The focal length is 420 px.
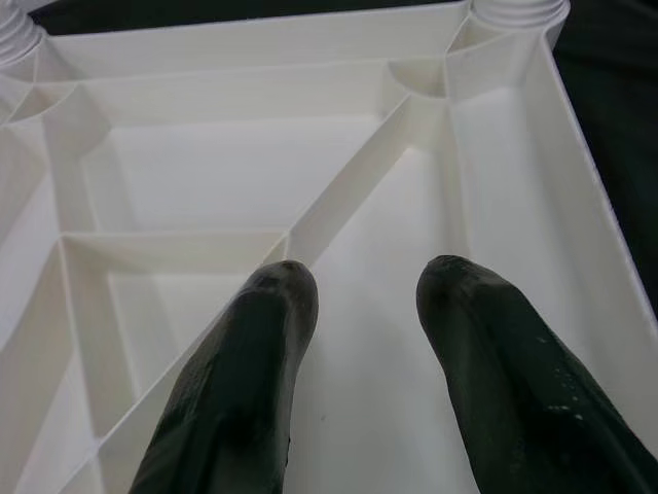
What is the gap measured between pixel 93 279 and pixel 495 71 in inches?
7.50

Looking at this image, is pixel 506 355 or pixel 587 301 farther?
pixel 587 301

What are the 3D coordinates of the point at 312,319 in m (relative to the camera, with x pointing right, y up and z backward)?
(-0.003, -0.015, -0.085)

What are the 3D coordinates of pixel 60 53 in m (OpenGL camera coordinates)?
(-0.148, 0.106, -0.229)

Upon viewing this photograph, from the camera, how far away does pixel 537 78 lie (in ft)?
0.586

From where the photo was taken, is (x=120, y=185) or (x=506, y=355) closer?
(x=506, y=355)

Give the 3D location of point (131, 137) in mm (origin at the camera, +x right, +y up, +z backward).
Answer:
(-102, 56, -215)

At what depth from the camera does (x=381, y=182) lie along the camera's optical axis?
17.4 centimetres

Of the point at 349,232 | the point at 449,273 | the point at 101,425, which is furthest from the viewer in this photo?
the point at 349,232

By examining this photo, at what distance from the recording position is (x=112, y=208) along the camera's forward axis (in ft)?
0.612

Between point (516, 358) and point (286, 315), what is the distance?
0.118 feet

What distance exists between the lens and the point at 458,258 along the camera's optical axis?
0.092 meters

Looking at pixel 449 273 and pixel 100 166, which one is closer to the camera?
pixel 449 273

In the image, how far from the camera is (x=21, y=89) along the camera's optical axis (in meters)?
0.235

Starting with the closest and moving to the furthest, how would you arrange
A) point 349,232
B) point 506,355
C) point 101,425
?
point 506,355 → point 101,425 → point 349,232

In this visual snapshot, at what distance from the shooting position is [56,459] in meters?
0.129

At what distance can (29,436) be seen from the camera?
132 mm

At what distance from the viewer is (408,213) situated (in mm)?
163

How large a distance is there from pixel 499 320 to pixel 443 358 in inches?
0.82

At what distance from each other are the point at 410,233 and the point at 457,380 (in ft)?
0.276

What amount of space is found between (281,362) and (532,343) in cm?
3.8

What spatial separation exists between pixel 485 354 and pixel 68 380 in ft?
0.470

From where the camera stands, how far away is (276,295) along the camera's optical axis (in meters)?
0.072
